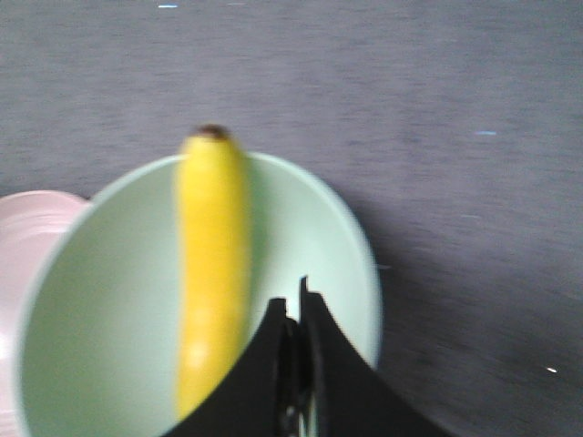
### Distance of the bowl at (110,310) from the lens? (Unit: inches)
12.0 in

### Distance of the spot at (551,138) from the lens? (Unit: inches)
13.2 in

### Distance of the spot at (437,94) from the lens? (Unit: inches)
14.5 in

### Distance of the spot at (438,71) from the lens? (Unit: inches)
14.8 in

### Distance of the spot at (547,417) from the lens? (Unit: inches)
10.7 in

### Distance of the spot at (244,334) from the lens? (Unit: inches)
11.5 in

